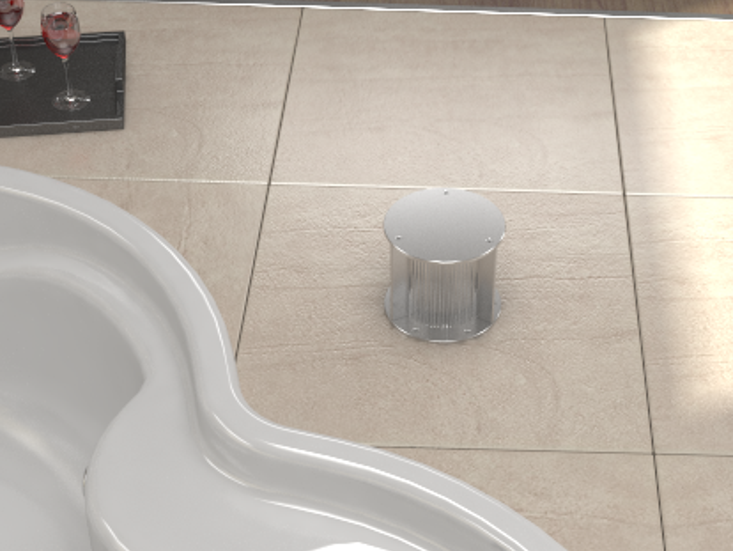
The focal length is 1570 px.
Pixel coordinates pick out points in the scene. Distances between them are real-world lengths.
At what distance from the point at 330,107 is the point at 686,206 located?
56cm

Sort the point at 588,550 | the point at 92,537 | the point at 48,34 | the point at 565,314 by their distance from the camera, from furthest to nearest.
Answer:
the point at 48,34
the point at 565,314
the point at 92,537
the point at 588,550

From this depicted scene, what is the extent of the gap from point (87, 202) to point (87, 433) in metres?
0.35

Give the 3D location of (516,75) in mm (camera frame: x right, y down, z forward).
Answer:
(233, -312, 2430)

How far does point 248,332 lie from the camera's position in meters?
1.98

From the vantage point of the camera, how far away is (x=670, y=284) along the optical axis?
2.04 metres

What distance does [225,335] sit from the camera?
76.7 inches

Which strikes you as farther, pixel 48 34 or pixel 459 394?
pixel 48 34

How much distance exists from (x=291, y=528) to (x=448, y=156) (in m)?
0.68

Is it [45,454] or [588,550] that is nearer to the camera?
[588,550]

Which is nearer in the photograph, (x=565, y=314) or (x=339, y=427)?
(x=339, y=427)

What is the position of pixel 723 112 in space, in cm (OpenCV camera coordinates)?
(54, -25, 234)

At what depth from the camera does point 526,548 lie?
1675mm

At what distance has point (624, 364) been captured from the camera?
192 cm

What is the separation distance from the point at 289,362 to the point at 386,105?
1.90 ft

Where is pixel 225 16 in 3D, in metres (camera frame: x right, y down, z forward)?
(-0.23, -0.42, 2.57)

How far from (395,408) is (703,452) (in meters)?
0.36

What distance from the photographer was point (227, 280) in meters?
2.05

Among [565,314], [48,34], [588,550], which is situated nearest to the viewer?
[588,550]

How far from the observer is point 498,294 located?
202cm

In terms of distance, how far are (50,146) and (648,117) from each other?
880mm

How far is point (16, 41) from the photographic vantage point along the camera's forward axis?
97.7 inches

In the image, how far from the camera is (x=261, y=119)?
7.67 feet
